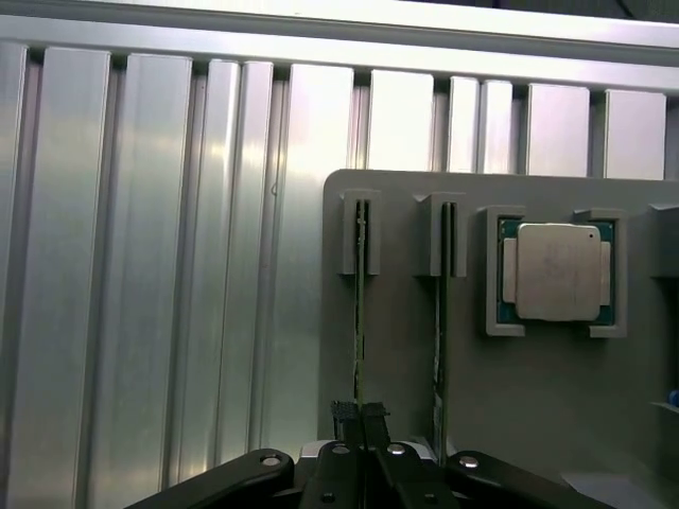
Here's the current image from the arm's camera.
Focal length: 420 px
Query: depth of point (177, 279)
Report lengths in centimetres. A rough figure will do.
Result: 20 centimetres
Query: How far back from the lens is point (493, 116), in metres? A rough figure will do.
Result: 0.21 metres
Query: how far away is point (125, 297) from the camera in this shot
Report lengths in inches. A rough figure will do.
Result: 8 inches
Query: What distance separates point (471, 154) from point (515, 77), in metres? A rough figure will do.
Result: 0.05 metres
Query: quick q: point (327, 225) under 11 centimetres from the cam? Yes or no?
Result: No
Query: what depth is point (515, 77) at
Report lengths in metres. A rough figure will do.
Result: 0.21 metres
